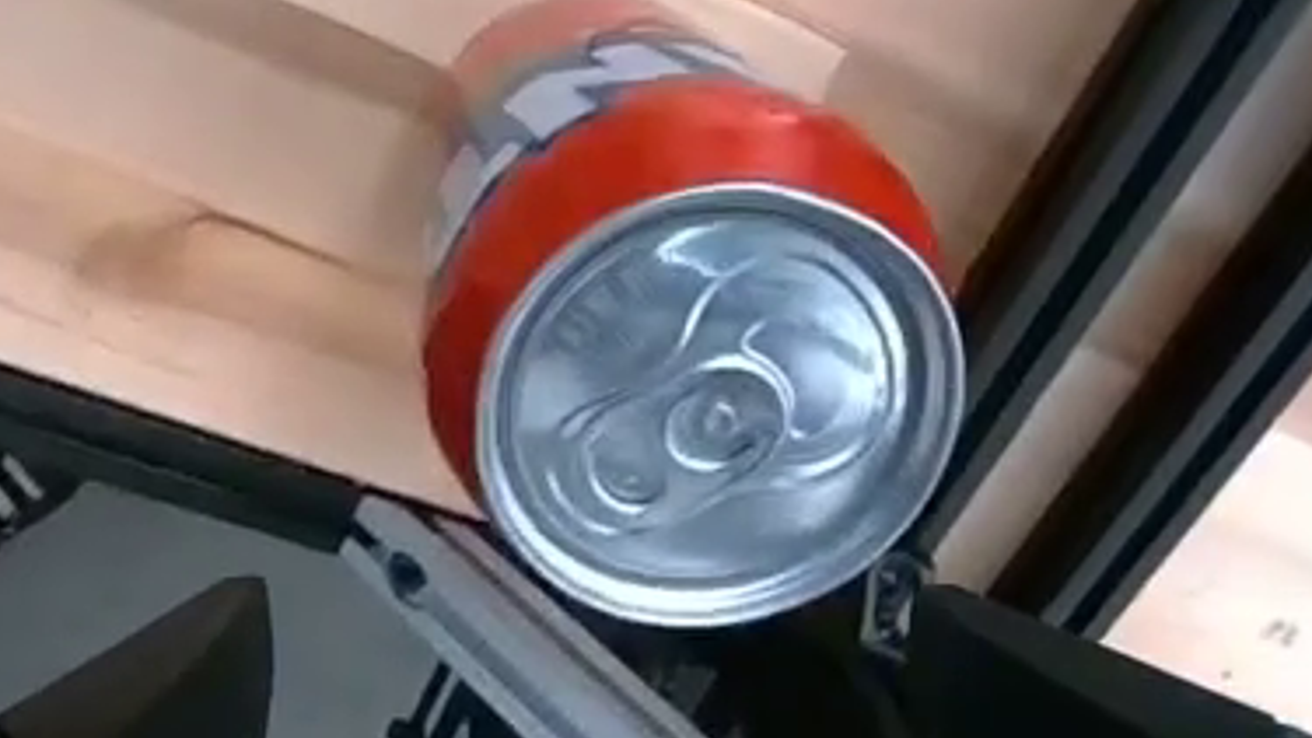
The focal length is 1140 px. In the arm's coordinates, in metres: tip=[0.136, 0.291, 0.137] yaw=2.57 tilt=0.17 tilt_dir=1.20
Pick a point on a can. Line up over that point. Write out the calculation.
Can: pixel (694, 348)
Going straight down, the gripper lands at: (599, 504)
Error right in the picture ≈ 0.009 m
Error up in the picture ≈ 0.019 m
Picture right, in the arm's axes = (cos(yaw), sin(yaw)) = (cos(2.57), sin(2.57)) = (-0.841, 0.541)
Picture up, in the arm's axes = (-sin(yaw), cos(yaw)) = (-0.541, -0.841)
Move = error right × picture right + error up × picture up = 0.009 × (-0.841, 0.541) + 0.019 × (-0.541, -0.841) = (-0.018, -0.011) m
New position = tip + move = (0.136, 0.291) + (-0.018, -0.011) = (0.118, 0.280) m
Distance to move = √((-0.018)² + (-0.011)²) = 0.021 m
Lined up before the move (within 0.02 m)? 0.021 ≥ 0.02, so no
